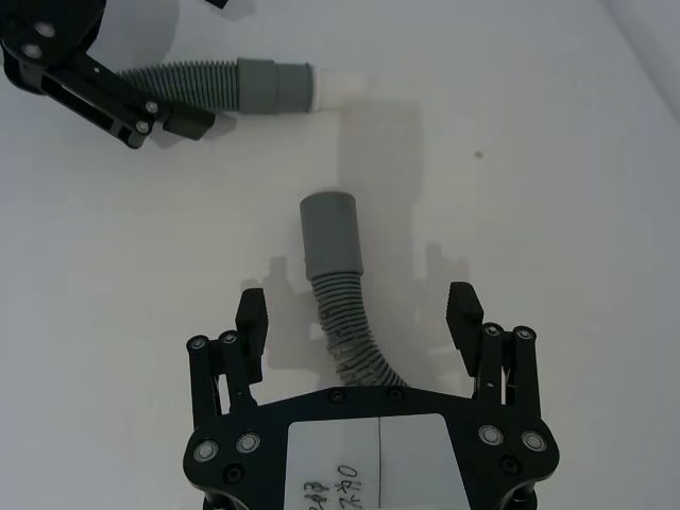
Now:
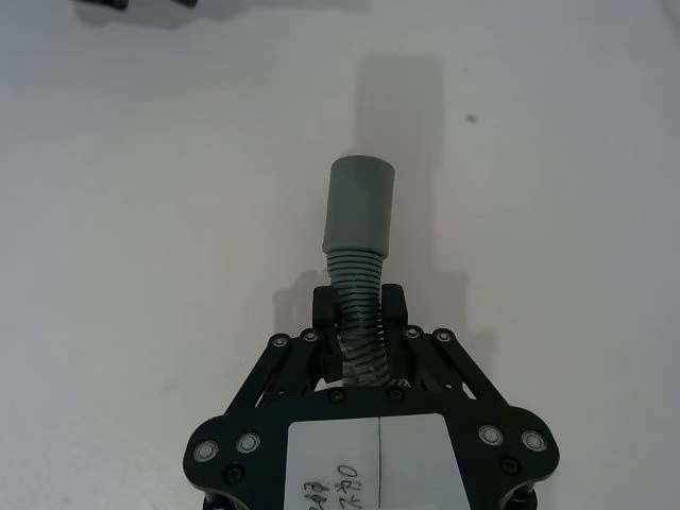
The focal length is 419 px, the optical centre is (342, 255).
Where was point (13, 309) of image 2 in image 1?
[46, 343]
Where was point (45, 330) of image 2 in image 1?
[75, 363]
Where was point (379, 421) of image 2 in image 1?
on the gripper
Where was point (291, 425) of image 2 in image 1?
on the gripper
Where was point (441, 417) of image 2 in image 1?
on the gripper
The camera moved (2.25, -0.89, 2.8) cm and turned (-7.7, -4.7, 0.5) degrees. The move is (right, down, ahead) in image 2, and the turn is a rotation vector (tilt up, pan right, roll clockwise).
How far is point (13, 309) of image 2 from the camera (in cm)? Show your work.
Match in image 1: (46, 343)
Lens distortion: small
Corrected for the turn = (46, 343) rotated by (7.7, 4.7, -0.5) degrees = (100, 285)
Parallax in x = 100 − 13 = 87 px
Pixels from centre = 100 − 342 = -242 px
Depth = (focal length × move right − pixels from centre × move ahead) ÷ parallax = (419 × 2.25 − (-242) × 2.8) ÷ 87 = (942.75 − (-677.6)) ÷ 87 = 1620.35 ÷ 87 = 18.6 cm
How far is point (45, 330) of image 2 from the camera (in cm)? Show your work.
Match in image 1: (75, 363)
Lens distortion: small
Corrected for the turn = (75, 363) rotated by (7.7, 4.7, -0.5) degrees = (127, 303)
Parallax in x = 127 − 45 = 82 px
Pixels from centre = 127 − 342 = -215 px
Depth = (focal length × move right − pixels from centre × move ahead) ÷ parallax = (419 × 2.25 − (-215) × 2.8) ÷ 82 = (942.75 − (-602)) ÷ 82 = 1544.75 ÷ 82 = 18.8 cm
